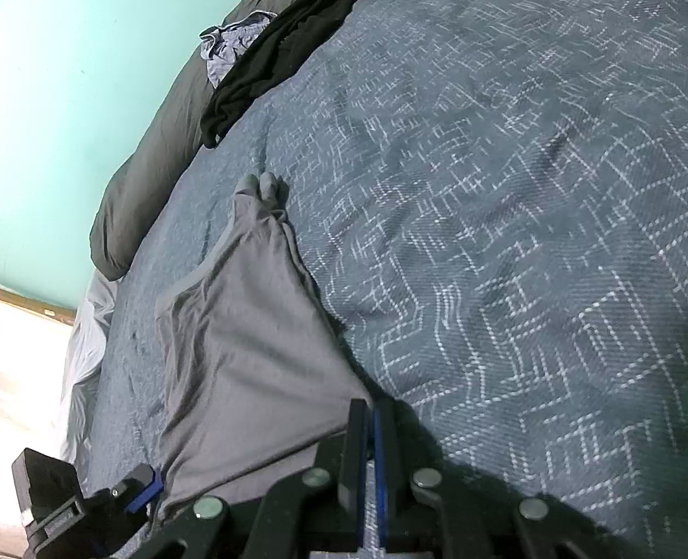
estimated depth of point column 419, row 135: 6 inches
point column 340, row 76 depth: 11 inches
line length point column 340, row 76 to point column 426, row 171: 8 inches
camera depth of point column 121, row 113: 38 inches
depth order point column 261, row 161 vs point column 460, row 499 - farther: point column 261, row 161
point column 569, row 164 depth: 4 inches
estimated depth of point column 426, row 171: 6 inches
